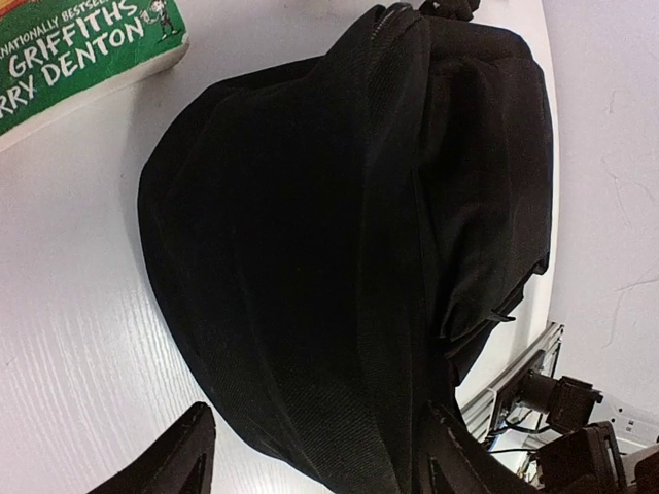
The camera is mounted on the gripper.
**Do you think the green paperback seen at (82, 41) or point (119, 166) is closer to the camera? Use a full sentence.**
Between point (119, 166) and the green paperback seen at (82, 41), the nearer to the camera turns out to be the green paperback seen at (82, 41).

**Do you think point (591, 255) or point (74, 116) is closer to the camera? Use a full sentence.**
Between point (74, 116) and point (591, 255), the nearer to the camera turns out to be point (74, 116).

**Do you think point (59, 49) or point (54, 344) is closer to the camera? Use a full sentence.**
Between point (54, 344) and point (59, 49), the nearer to the camera turns out to be point (59, 49).

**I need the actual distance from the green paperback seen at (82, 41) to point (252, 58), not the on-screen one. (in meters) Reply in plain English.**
Straight-line distance, the green paperback seen at (82, 41) to point (252, 58): 0.100 meters.

